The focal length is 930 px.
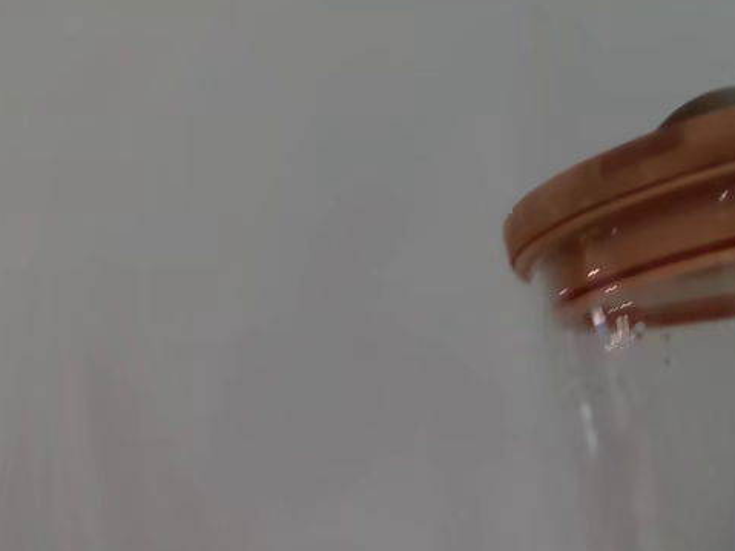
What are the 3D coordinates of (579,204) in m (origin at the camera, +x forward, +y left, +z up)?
(0.231, -0.053, 0.018)

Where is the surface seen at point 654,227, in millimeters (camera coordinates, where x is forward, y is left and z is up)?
(222, -69, 12)

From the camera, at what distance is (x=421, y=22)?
0.522 m

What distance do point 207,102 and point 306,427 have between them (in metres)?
0.263

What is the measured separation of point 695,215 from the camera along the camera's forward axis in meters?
0.215

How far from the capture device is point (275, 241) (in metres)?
0.672

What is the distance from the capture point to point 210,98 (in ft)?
2.376

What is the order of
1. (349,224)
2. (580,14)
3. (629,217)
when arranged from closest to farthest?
(629,217) < (580,14) < (349,224)

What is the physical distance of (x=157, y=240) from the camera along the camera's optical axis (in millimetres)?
780

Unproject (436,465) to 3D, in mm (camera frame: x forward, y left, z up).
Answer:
(570, -43, -118)

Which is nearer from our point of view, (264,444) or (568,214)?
(568,214)

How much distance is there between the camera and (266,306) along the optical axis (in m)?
0.681

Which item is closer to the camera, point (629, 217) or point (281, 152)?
point (629, 217)

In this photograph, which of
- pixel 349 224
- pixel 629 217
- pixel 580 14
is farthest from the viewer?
pixel 349 224

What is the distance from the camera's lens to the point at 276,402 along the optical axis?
675 mm

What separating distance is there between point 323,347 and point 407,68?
0.679ft

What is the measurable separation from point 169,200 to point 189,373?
0.141m

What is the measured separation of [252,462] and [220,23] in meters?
0.329

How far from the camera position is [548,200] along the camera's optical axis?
0.241 meters

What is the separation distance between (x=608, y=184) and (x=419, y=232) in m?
0.345

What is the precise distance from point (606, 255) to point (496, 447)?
0.317 meters

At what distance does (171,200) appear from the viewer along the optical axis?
0.764 meters

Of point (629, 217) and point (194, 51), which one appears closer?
point (629, 217)
